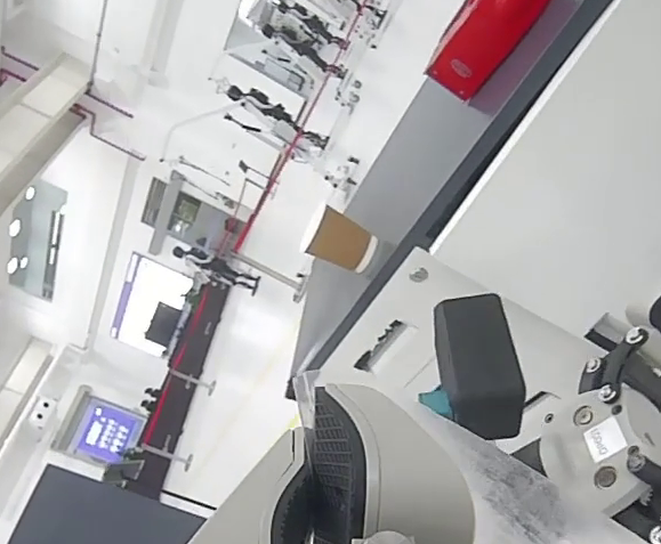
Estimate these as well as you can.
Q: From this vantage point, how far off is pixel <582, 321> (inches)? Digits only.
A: 27.0
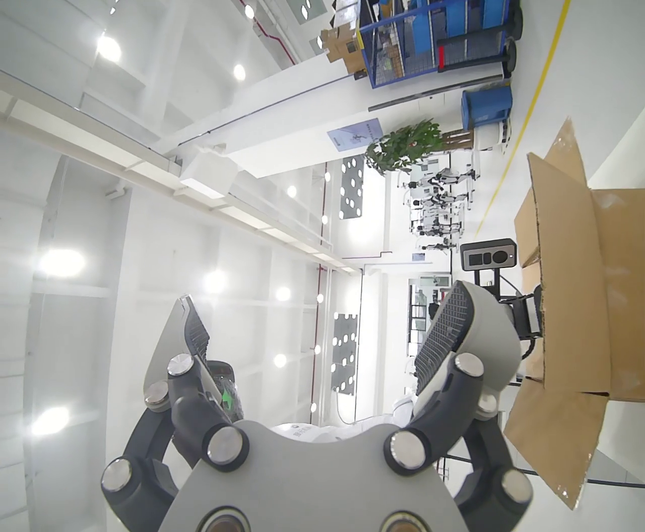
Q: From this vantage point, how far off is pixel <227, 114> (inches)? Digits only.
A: 184.4
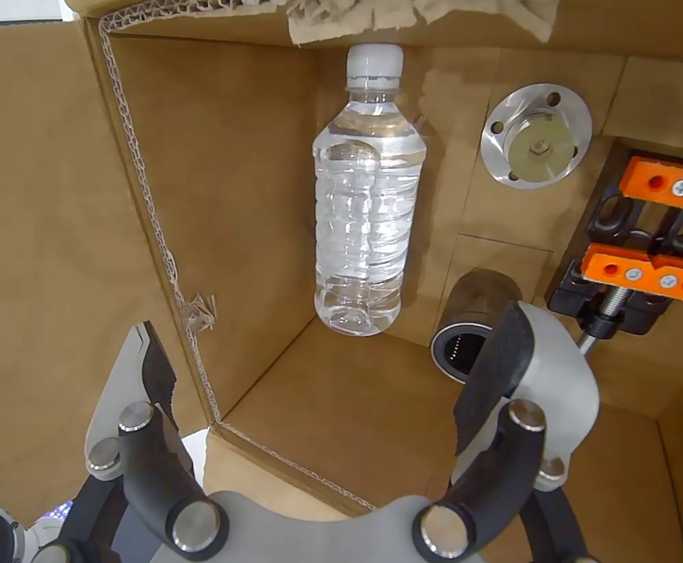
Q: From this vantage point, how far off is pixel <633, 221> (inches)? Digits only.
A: 7.1
